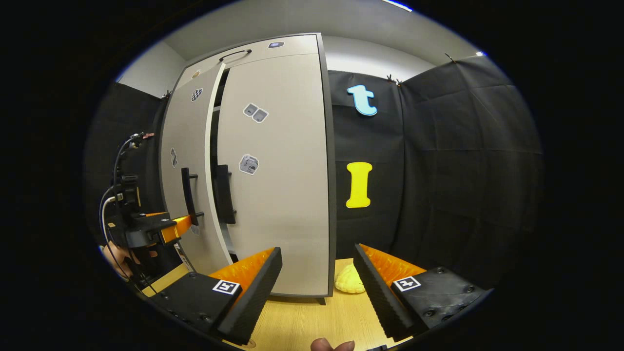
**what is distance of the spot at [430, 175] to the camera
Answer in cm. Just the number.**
76.9

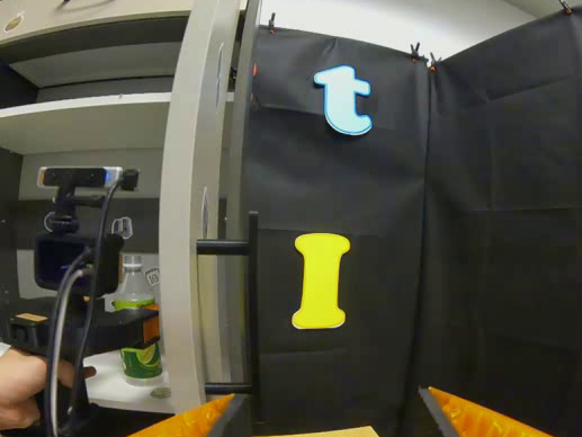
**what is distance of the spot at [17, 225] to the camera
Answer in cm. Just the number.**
64.2

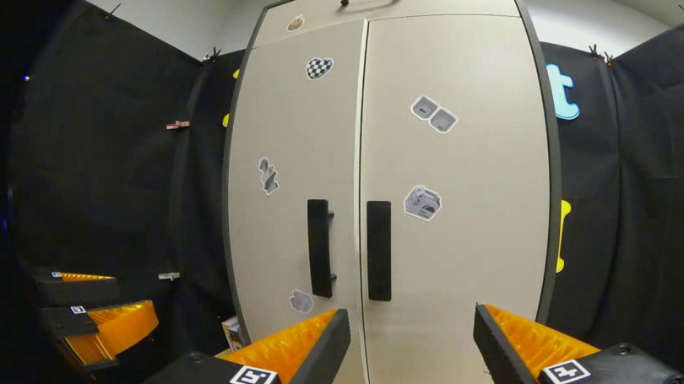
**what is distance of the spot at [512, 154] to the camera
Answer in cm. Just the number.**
27.7

